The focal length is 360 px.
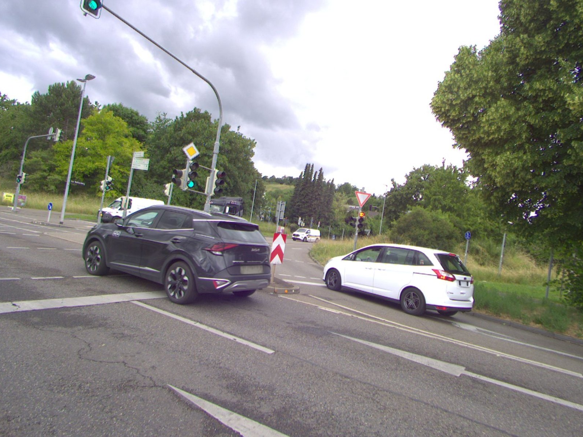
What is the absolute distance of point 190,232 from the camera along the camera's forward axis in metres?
6.43

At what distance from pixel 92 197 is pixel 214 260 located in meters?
49.1

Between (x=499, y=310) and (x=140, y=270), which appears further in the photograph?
(x=499, y=310)

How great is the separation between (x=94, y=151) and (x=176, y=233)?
46726 mm

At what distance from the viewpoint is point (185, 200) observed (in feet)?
182

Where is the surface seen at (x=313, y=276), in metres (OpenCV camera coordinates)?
(0.85, 2.20, 13.94)

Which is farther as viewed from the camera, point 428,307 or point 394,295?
point 394,295

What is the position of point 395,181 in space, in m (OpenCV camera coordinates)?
(12.99, -4.39, 44.59)

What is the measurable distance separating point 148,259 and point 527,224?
11.5m

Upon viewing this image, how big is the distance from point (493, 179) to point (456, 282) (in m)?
4.79

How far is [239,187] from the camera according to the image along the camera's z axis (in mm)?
62503

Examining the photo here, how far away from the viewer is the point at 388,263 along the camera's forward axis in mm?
9313

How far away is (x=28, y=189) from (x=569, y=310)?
56.5m

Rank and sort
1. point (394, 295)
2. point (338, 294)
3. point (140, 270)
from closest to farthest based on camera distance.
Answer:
point (140, 270)
point (394, 295)
point (338, 294)

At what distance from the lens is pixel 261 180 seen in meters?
71.7

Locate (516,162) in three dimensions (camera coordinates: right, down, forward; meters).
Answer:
(5.78, -1.38, 9.14)

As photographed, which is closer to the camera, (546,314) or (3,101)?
(546,314)

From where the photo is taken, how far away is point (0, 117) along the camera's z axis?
49996 mm

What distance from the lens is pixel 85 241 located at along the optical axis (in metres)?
13.6

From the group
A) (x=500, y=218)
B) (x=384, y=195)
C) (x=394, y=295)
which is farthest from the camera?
(x=384, y=195)

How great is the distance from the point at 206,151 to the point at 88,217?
25.7 meters

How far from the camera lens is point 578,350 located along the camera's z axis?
7.54 m

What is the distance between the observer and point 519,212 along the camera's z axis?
11.7 m
